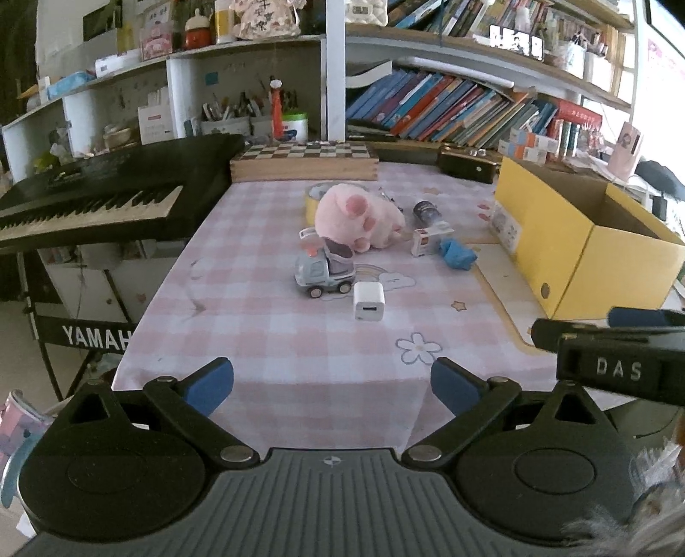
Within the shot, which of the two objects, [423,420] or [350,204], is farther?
[350,204]

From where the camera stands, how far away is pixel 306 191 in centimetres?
44.4

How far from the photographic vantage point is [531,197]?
32.5 centimetres

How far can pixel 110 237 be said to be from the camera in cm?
47.8

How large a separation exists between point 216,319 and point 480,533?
29.2 cm

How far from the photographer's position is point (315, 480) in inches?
2.08

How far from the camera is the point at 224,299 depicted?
0.32 m

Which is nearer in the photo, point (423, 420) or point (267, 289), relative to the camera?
point (423, 420)

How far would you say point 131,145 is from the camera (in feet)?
2.58

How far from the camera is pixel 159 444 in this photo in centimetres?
5.8

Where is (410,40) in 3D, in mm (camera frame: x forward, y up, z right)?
(577, 579, 188)

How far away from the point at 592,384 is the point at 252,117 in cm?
93.6

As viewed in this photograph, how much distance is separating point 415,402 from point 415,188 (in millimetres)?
437

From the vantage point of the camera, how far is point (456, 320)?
295 millimetres

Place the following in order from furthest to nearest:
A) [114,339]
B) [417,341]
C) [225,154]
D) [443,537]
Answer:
1. [114,339]
2. [225,154]
3. [417,341]
4. [443,537]

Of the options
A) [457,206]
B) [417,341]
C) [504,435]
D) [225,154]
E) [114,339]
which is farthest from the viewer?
[114,339]

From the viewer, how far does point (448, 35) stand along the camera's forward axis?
58.5 centimetres

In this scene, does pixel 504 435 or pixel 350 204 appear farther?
pixel 350 204

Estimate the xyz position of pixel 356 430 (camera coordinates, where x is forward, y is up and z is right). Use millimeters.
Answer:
(287, -141, 25)

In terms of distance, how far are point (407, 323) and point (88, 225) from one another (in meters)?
0.57

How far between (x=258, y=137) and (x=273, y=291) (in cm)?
66.4

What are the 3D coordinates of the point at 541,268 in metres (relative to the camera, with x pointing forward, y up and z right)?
(0.309, 0.020, 0.241)

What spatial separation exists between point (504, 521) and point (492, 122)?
93.2 cm
